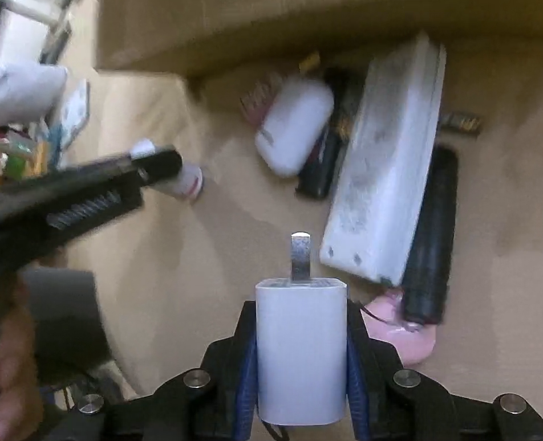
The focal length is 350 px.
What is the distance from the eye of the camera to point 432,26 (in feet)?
0.417

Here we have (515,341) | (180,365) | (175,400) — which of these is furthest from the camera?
(180,365)

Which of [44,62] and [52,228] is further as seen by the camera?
[44,62]

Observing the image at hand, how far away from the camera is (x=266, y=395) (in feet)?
0.313

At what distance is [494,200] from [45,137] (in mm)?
1930

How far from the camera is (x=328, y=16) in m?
0.122

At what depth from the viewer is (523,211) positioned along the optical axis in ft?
0.437

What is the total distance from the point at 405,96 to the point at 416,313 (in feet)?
0.313

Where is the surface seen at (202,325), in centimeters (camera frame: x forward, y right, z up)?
(22.6, -4.7, -7.0)

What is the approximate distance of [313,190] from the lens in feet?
0.609

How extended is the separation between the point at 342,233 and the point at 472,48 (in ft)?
0.408

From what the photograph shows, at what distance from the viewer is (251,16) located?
0.394ft

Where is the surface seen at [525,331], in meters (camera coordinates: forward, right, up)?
(0.125, 0.116, -0.052)

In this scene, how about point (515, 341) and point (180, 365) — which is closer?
point (515, 341)

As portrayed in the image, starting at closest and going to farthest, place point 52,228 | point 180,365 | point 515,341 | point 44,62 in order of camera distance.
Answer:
point 52,228 < point 515,341 < point 180,365 < point 44,62

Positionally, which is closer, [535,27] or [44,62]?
[535,27]

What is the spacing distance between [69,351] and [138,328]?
7.8 cm

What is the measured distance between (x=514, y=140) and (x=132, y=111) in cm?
30.9

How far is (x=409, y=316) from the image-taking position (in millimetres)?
140

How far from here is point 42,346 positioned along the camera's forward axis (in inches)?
9.43

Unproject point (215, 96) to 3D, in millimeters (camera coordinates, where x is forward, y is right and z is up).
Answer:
(243, -42, 90)

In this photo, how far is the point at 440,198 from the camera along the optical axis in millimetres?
143

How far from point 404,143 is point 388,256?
0.049m
